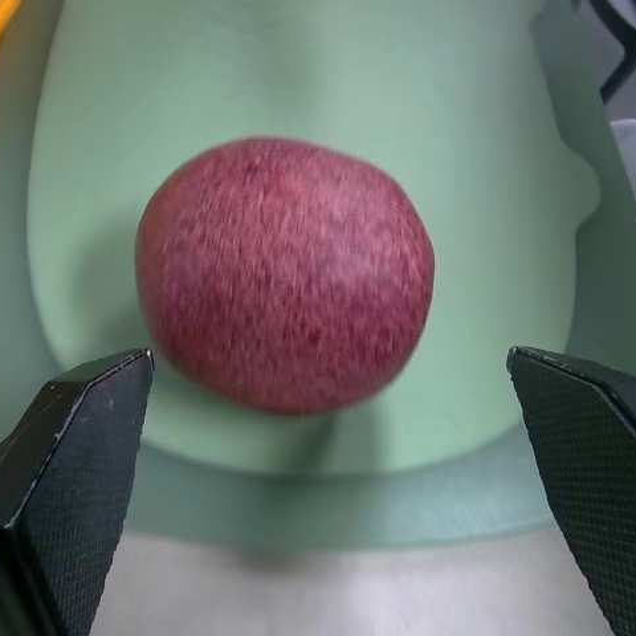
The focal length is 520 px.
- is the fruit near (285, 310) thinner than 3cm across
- no
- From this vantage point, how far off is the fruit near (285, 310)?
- 8.9cm
